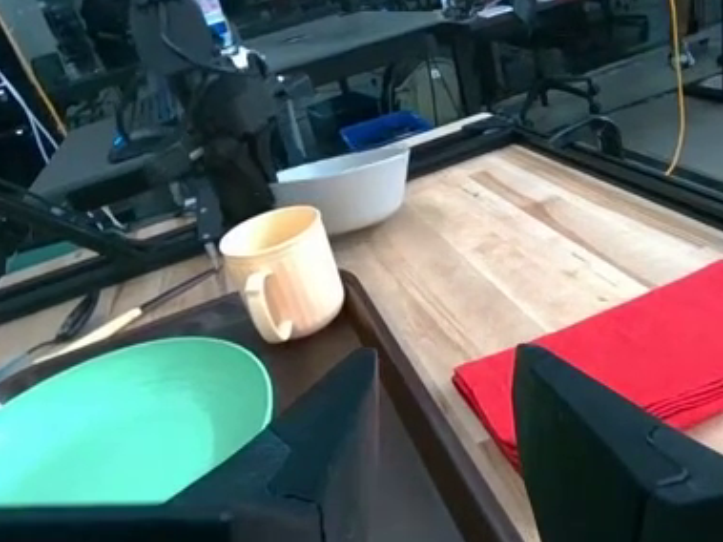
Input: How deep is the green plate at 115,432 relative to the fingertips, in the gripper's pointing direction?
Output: 29.1 centimeters
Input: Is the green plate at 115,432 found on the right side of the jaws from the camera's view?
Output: No
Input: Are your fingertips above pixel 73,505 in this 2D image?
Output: Yes
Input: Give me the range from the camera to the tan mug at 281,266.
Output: 47.7 centimeters
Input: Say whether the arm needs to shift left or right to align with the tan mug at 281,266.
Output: Left
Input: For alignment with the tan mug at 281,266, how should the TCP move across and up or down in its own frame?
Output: 9.0 centimeters to the left; 11.2 centimeters down
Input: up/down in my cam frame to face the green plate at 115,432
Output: Down
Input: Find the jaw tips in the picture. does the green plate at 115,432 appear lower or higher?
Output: Lower
